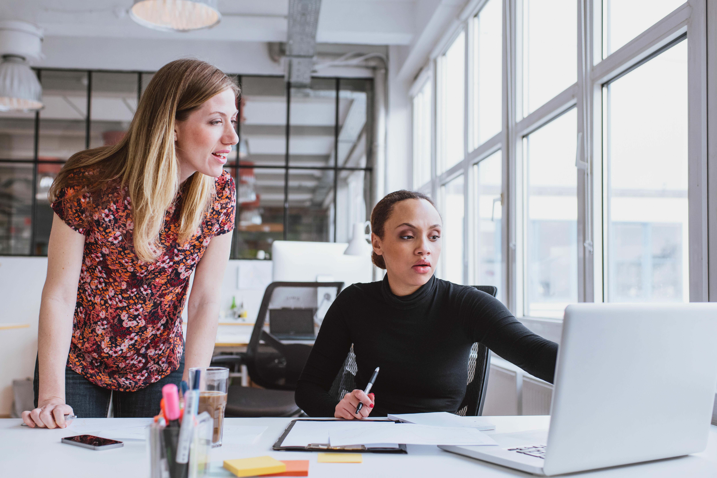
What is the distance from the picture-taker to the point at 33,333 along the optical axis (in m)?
5.03

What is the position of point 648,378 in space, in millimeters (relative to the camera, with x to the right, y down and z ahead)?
(428, 206, 829)

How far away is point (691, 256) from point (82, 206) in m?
1.61

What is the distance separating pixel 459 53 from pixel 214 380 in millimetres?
3887

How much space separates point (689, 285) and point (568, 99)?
116 centimetres

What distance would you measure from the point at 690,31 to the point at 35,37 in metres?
4.92

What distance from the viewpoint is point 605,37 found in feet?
7.52

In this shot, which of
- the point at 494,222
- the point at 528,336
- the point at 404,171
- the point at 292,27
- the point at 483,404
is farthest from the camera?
the point at 404,171

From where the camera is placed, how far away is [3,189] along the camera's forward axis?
236 inches

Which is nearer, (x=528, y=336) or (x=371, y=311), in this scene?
(x=528, y=336)

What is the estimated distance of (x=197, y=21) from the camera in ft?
11.0

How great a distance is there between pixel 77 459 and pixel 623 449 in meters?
0.85

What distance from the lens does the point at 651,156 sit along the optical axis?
2.06m

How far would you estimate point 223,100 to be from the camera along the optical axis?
49.3 inches

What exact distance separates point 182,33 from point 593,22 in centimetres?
389

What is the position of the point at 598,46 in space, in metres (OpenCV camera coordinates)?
(0.99, -0.79, 2.31)

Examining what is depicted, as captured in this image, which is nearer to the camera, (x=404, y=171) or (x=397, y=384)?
(x=397, y=384)

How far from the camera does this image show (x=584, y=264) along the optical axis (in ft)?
7.61

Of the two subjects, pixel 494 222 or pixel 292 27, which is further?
pixel 292 27

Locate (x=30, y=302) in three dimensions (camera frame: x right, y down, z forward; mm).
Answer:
(-3189, 615, 5469)

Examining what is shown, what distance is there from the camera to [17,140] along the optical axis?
234 inches

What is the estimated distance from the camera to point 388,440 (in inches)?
36.7

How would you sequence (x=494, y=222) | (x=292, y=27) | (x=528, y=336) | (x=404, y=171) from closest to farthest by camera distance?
(x=528, y=336) → (x=494, y=222) → (x=292, y=27) → (x=404, y=171)
